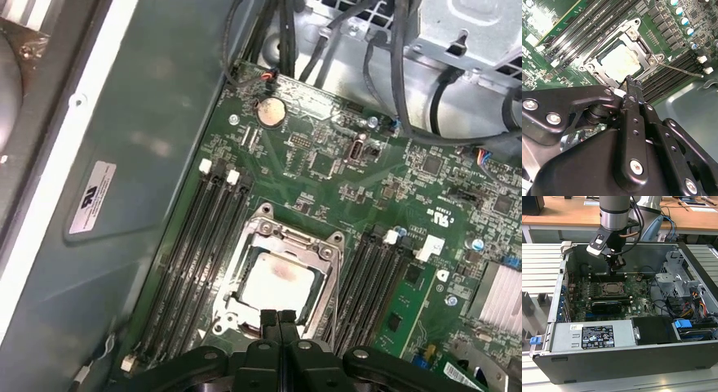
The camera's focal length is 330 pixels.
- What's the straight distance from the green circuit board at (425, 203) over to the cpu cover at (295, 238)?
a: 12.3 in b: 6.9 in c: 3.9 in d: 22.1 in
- c: 3.9 in
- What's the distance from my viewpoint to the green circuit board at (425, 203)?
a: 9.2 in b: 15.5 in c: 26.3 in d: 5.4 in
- a: 9.2 in
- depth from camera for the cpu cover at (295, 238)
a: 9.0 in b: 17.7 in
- a: 9.0 in
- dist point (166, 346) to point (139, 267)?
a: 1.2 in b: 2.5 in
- b: 2.5 in
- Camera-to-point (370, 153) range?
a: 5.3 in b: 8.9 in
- b: 8.9 in
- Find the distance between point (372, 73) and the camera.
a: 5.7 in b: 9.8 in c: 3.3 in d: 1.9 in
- b: 9.8 in
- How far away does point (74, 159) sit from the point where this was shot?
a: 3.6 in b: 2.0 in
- a: 3.6 in
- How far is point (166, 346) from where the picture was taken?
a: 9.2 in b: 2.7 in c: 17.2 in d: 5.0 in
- a: 9.2 in
